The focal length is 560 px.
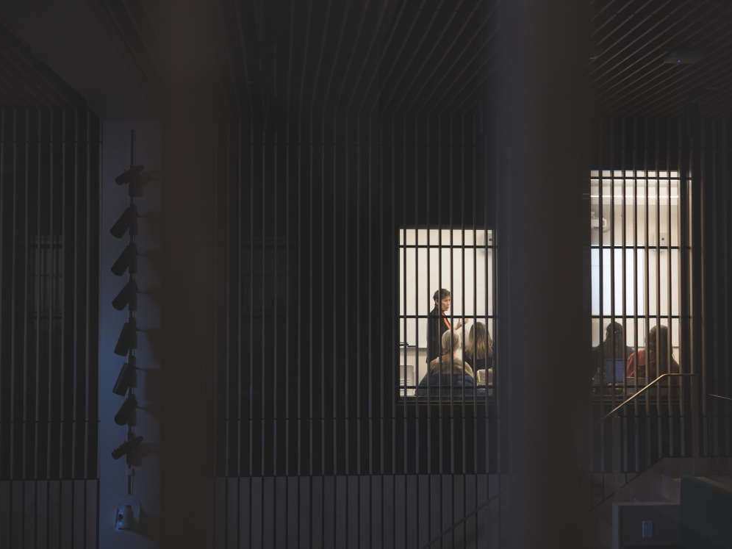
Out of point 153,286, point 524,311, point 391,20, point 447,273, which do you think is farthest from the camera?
point 447,273

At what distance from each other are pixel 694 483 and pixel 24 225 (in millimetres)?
4847

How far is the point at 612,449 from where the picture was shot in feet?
13.7

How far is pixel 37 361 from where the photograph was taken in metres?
4.02

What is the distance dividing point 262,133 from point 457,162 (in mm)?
1508

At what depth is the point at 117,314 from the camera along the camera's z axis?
12.9ft

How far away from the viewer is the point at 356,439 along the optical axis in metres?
4.26

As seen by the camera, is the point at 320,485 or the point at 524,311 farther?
the point at 320,485

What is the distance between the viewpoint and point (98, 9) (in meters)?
2.42

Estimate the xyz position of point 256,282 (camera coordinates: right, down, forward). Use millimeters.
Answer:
(-818, 60, 4174)

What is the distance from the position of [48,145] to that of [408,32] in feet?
9.34

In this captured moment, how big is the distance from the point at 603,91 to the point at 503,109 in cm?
350

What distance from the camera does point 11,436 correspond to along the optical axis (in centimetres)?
396

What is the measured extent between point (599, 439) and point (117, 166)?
4.03 metres

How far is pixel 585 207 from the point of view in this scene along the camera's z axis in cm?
50

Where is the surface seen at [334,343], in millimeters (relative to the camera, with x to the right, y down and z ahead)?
(-237, 523, 4220)

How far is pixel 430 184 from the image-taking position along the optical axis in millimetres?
4350

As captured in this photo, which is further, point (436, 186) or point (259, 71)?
point (436, 186)

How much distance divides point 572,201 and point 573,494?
257mm

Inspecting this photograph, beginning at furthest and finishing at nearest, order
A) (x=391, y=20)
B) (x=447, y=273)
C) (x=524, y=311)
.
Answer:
(x=447, y=273) > (x=391, y=20) > (x=524, y=311)

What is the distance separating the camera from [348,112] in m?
4.15

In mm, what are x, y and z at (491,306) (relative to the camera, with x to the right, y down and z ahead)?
(970, 250, 4332)
